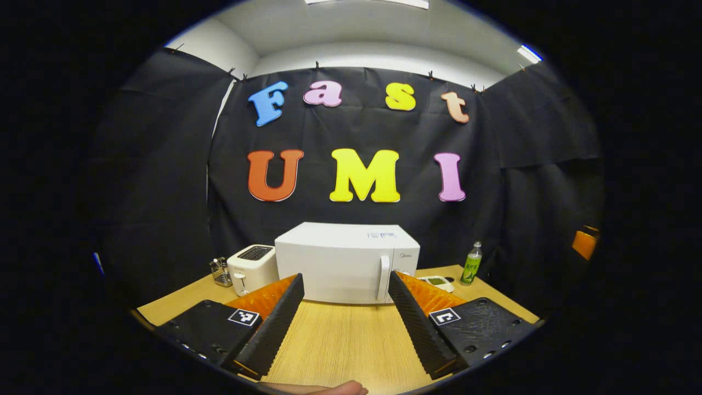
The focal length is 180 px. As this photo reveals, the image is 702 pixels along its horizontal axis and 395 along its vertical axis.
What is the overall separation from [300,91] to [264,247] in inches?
37.60

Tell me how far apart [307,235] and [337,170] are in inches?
17.09

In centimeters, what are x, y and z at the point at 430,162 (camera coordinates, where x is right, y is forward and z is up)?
(41.7, 81.8, 22.2)

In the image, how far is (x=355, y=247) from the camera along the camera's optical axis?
0.427m

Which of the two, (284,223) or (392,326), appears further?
(284,223)

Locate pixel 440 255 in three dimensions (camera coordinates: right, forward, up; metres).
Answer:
(0.492, 0.811, -0.341)

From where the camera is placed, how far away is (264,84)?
0.793 meters

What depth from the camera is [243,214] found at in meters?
0.798

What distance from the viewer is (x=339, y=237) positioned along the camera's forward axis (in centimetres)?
51.4

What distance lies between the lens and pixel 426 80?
32.52 inches

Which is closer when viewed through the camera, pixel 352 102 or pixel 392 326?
pixel 392 326

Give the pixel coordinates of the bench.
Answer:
[340,345]

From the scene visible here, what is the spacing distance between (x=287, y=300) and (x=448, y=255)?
3.145ft

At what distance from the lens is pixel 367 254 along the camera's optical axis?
42.4 cm

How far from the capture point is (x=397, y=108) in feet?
2.743

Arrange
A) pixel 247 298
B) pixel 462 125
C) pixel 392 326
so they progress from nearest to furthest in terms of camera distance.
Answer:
pixel 247 298, pixel 392 326, pixel 462 125

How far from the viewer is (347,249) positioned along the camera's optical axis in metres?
0.427
